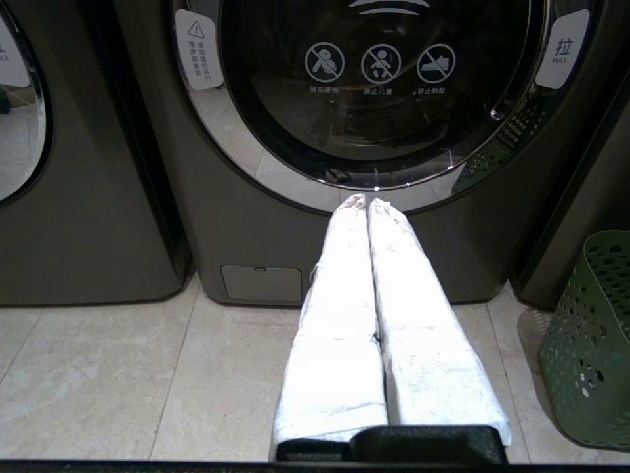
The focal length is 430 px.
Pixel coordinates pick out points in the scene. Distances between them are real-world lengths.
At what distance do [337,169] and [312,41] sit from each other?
8.12 inches

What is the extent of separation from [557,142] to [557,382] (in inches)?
17.27

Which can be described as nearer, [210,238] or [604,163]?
[604,163]

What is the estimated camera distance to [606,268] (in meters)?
0.760

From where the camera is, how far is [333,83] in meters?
0.605

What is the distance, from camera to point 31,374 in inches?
35.23

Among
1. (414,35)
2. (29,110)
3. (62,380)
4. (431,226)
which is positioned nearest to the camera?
(414,35)

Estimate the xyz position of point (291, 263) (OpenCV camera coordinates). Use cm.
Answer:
(-4.7, 5.2, 86.7)

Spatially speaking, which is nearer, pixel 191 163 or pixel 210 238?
pixel 191 163

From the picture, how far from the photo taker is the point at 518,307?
987 mm

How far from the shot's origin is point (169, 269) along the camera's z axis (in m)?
0.952

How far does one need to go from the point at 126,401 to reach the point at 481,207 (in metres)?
0.768

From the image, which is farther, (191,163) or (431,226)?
(431,226)

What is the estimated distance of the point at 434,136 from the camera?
0.667 metres

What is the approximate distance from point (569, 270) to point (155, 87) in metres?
0.844

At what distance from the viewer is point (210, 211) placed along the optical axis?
77.7 centimetres

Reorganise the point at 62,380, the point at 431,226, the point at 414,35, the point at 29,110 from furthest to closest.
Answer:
the point at 62,380 > the point at 431,226 > the point at 29,110 > the point at 414,35

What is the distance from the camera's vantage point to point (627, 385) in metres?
0.587

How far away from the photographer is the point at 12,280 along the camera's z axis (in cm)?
92.3

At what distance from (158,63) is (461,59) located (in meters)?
0.407

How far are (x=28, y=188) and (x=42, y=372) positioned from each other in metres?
0.401

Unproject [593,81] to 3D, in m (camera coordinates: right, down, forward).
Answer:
(0.399, -0.222, 0.606)

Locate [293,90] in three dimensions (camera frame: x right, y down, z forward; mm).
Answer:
(-31, -208, 618)
